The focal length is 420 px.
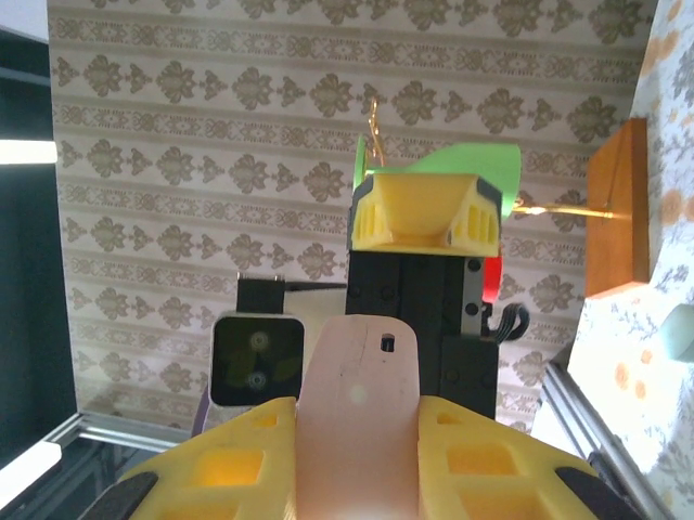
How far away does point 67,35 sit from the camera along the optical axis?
2.383 feet

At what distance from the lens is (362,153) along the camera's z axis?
0.463m

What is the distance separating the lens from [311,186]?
2.401ft

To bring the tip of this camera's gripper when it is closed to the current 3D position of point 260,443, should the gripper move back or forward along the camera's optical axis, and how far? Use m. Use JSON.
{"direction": "back", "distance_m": 0.022}

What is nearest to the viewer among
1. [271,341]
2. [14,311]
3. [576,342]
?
[271,341]

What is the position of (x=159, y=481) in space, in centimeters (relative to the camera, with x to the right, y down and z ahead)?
(-2.8, 3.3, 6.2)

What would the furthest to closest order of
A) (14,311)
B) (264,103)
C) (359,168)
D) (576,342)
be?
(14,311), (264,103), (576,342), (359,168)

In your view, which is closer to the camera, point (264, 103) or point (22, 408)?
point (264, 103)

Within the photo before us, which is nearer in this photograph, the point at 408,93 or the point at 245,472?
the point at 245,472

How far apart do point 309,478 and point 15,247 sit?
142.08 inches

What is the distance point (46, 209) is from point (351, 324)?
3408 mm

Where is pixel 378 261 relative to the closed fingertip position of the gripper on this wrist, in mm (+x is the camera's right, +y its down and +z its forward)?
(11, -35, 91)

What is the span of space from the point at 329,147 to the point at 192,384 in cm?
54.9

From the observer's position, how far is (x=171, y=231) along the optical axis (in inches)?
30.97

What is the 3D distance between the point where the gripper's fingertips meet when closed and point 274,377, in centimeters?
10.5

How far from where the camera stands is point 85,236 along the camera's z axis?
0.812 metres

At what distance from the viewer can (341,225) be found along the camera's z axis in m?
0.741

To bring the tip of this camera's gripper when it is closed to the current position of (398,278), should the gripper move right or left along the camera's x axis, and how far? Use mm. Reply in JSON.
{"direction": "right", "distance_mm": 20}

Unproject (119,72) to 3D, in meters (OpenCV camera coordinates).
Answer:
(-0.401, -0.327, 0.730)

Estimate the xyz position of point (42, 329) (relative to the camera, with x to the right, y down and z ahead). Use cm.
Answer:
(-221.6, 50.7, 301.8)

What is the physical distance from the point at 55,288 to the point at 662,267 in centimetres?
346.0

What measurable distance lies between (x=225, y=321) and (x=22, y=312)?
11.796 feet

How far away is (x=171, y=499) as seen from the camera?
0.058 m

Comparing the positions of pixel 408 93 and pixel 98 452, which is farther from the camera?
pixel 98 452

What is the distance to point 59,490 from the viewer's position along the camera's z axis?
8.848 ft

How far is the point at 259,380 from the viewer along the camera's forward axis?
190 mm
